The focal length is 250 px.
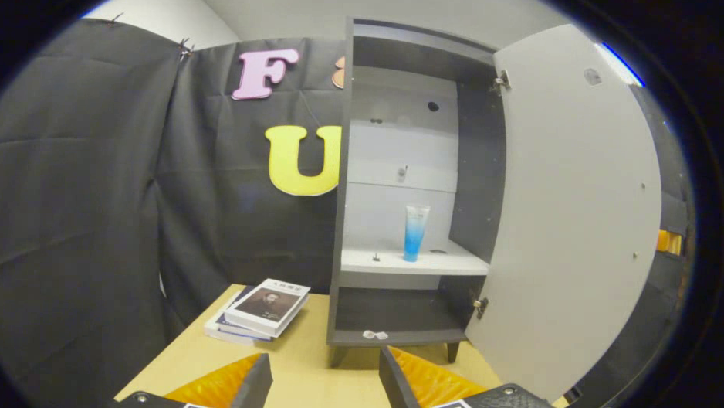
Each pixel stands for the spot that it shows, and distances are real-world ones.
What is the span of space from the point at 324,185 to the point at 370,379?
782 millimetres

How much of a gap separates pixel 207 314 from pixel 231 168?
670mm

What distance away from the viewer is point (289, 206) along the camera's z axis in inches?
37.43

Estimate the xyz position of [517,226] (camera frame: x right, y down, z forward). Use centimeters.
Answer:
(34.3, 4.2, 46.0)

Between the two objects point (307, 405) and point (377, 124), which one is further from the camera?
point (377, 124)

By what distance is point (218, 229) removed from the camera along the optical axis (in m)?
0.91

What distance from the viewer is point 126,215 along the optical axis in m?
0.64

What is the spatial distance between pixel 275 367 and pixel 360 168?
715 millimetres

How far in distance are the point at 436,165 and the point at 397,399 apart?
793 millimetres

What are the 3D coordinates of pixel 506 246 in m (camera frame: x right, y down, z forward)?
(0.336, 0.094, 0.488)

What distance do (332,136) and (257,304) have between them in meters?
0.76

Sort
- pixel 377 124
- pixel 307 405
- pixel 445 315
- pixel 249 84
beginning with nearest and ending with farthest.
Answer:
pixel 307 405
pixel 445 315
pixel 377 124
pixel 249 84

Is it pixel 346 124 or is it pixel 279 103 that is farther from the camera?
pixel 279 103

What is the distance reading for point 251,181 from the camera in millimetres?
930

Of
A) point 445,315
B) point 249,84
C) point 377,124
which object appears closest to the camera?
point 445,315

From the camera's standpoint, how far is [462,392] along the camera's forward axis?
0.250 ft

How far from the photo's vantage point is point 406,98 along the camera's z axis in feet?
2.55

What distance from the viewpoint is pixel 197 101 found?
87.6cm

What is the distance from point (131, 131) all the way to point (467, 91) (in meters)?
1.29

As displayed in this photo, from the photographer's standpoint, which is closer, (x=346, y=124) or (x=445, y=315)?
(x=346, y=124)

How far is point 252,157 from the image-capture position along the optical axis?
3.063ft

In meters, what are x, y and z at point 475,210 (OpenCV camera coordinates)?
(0.332, 0.012, 0.670)

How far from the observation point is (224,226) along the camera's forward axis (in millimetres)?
919
